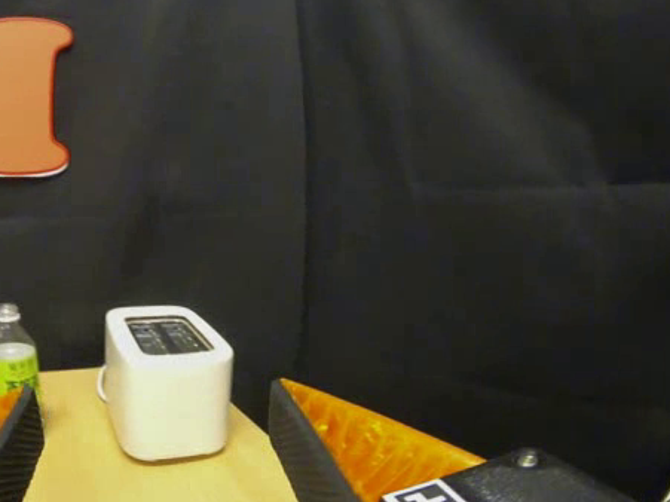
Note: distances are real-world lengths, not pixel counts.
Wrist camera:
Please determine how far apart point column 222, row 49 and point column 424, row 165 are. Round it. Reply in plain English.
The straight-line distance between point column 222, row 49 and point column 424, row 165 is 45 centimeters.

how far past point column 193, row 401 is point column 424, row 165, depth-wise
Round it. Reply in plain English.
Relative to the camera, point column 424, row 165 is deeper than point column 193, row 401 by 35 centimeters.

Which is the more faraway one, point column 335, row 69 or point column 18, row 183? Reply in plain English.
Comparing point column 18, row 183 and point column 335, row 69, the more distant object is point column 335, row 69.

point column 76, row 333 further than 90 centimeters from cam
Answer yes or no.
no

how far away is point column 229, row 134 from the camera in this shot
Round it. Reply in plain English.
The estimated depth of point column 229, row 134 from the camera is 85 centimeters.

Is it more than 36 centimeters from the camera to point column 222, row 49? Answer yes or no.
yes

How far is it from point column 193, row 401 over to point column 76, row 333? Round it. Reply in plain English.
From point column 193, row 401 to point column 76, row 333 it is 38 centimeters.

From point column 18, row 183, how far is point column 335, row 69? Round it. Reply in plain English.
Between point column 18, row 183 and point column 335, row 69, the distance is 66 centimeters.

